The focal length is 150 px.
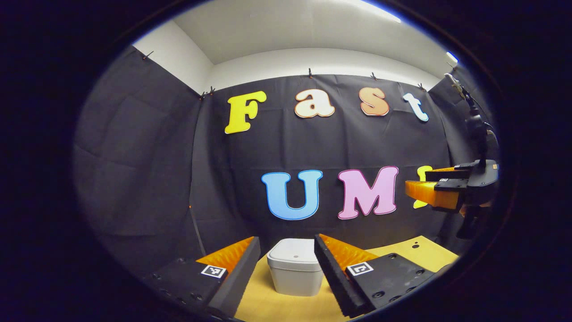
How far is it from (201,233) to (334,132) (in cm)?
105.3

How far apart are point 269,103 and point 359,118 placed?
555 mm

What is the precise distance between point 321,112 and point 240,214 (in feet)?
2.81

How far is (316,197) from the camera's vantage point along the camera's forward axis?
0.73 metres

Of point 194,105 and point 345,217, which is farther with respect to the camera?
point 194,105

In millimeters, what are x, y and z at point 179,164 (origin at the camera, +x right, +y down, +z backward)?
(-614, -1, -658)

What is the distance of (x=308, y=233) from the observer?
29.23 inches

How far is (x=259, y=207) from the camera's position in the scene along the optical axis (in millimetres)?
790

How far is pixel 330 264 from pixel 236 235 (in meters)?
0.95

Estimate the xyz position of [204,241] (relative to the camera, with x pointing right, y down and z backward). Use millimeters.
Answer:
(-524, 555, -684)

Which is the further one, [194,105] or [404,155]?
[194,105]

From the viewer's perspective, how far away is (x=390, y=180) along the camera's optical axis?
0.64 metres

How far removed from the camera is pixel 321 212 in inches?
28.49

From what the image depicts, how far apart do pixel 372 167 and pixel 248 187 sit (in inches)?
27.68

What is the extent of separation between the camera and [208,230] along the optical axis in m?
0.72

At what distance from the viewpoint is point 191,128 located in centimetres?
76.6

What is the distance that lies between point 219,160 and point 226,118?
1.071ft

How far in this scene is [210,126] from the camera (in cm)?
83.1

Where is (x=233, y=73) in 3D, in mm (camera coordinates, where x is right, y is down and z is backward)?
(-507, -981, -1022)

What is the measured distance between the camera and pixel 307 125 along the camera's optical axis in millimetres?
772
